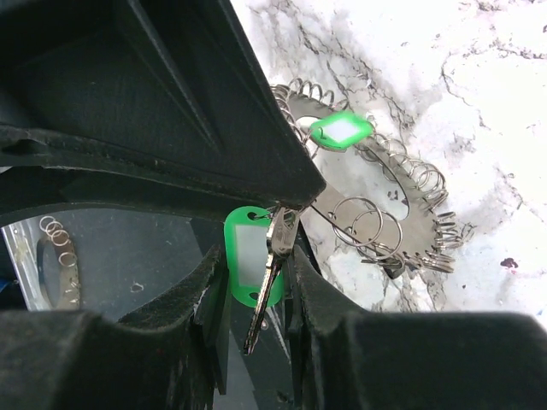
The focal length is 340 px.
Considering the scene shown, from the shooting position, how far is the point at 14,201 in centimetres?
12.2

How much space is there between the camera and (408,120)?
247 mm

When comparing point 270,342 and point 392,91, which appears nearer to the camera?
point 392,91

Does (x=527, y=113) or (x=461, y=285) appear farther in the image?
(x=461, y=285)

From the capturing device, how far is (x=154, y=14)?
0.293ft

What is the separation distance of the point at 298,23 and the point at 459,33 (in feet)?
0.405

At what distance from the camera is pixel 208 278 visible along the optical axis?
3.94 inches

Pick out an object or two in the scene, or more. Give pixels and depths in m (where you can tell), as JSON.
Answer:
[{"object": "marble counter", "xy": [487, 77], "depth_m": 0.219}, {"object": "green tag", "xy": [243, 260], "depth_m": 0.125}, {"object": "keyring", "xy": [414, 232]}, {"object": "key", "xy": [269, 273], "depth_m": 0.124}]

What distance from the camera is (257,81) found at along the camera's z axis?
0.098 meters

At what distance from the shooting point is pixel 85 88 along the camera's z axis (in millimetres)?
81

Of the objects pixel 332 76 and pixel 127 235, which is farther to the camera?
pixel 127 235

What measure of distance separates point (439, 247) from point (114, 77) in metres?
0.238

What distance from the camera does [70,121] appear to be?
79mm

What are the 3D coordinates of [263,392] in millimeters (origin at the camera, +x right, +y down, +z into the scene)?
(-13, 198, 355)

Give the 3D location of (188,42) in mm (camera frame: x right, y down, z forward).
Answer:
(-24, -46, 93)

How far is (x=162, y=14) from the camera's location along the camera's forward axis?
90 millimetres

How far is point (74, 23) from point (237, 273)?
9.1cm
